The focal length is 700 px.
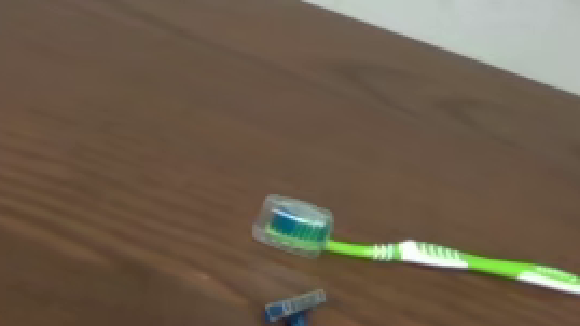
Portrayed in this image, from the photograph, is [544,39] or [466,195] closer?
[466,195]

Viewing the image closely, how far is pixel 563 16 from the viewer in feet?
1.833

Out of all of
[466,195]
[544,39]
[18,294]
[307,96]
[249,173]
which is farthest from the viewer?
[544,39]

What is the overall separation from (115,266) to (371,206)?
144mm

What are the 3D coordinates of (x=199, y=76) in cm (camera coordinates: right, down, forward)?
(-5.6, -5.6, 47.0)

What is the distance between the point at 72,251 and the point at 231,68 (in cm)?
19.8

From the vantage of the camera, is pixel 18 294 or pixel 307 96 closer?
pixel 18 294

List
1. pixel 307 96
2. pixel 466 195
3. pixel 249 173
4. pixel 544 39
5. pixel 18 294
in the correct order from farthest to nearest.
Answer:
pixel 544 39 > pixel 307 96 > pixel 466 195 > pixel 249 173 > pixel 18 294

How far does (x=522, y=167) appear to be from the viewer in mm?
471

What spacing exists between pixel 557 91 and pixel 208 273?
385 millimetres

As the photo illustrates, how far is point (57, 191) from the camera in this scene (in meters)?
0.360

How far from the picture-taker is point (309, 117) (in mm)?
461

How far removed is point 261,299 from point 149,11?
272 millimetres

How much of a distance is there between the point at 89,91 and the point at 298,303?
0.621 feet

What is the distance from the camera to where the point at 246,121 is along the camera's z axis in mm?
441

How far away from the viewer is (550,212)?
17.11 inches

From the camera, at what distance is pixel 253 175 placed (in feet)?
1.314

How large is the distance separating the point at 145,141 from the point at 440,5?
29.4 centimetres

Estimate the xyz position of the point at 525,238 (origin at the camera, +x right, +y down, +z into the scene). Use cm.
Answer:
(14.2, 4.6, 40.7)

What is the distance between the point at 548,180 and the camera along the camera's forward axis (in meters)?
0.466

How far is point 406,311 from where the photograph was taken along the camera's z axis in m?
0.339

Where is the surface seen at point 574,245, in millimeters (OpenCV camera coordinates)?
(176, 51, 412)

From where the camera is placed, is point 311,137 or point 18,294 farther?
point 311,137
